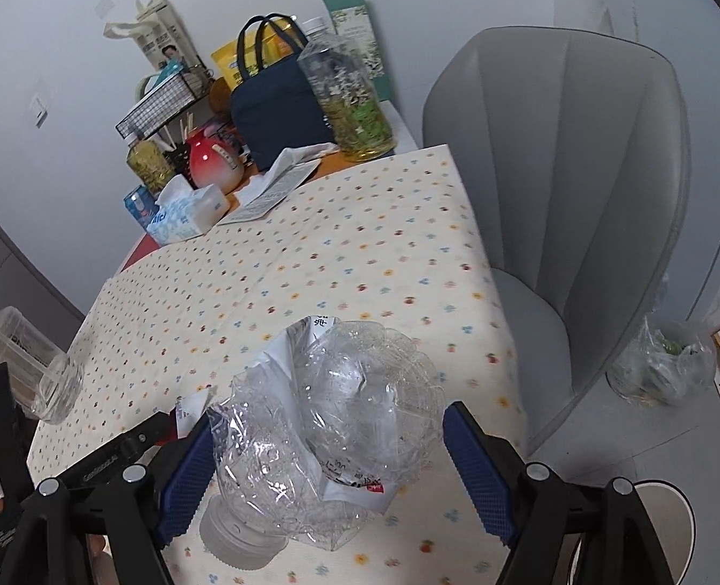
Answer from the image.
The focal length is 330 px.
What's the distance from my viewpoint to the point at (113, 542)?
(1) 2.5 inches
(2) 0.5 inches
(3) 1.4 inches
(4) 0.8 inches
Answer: 3
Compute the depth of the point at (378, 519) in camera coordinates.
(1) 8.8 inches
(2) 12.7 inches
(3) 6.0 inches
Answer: 3
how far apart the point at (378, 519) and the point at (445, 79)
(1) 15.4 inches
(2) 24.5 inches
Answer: 2
